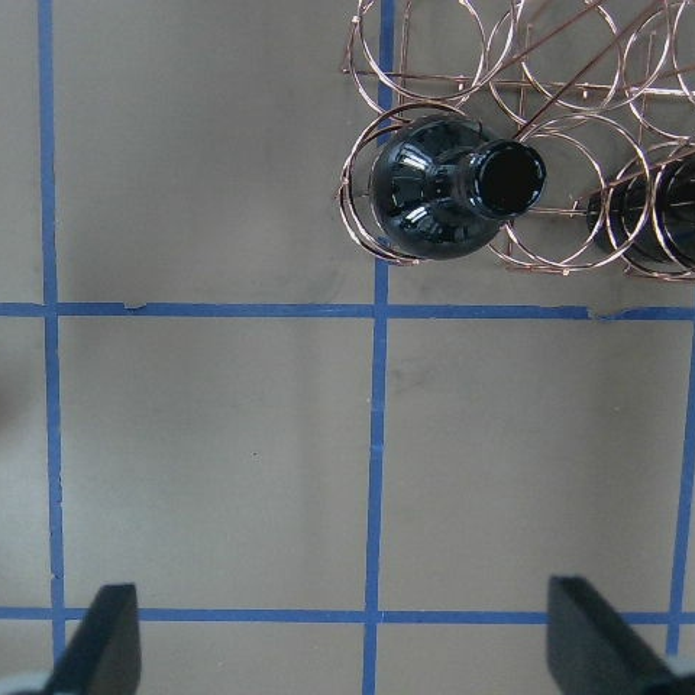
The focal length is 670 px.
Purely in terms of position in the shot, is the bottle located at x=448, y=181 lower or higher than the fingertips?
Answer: Higher
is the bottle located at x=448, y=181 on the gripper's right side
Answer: Yes
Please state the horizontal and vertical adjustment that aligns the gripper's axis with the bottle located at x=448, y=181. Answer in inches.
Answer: right 2.2; up 4.7
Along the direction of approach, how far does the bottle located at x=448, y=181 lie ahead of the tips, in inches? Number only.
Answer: 5.6
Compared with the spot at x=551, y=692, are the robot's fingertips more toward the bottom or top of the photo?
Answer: Top
